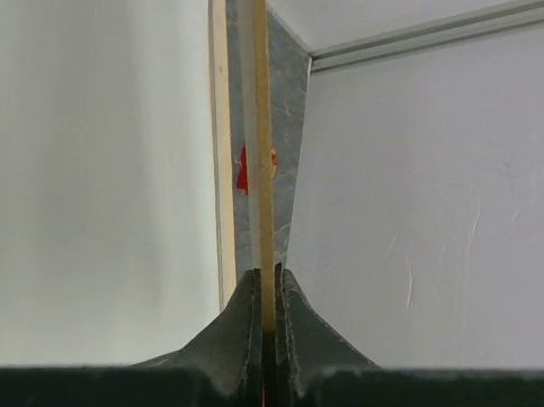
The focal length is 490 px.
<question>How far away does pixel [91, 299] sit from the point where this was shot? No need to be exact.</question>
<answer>Approximately 42 centimetres.</answer>
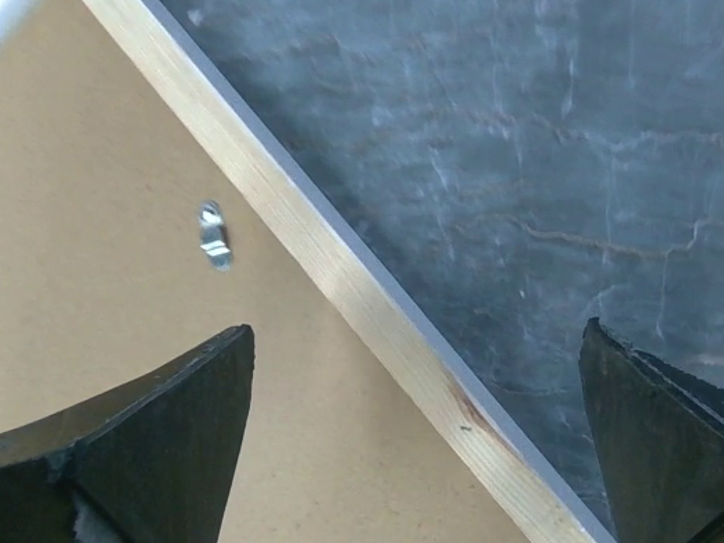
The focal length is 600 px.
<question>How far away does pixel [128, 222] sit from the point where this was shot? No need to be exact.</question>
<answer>Approximately 22 centimetres.</answer>
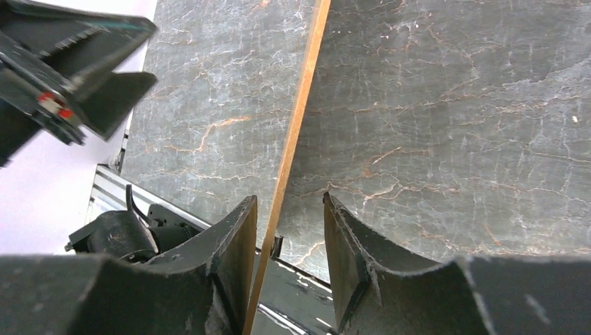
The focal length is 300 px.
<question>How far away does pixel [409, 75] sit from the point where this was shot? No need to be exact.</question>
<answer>Approximately 32 centimetres.</answer>
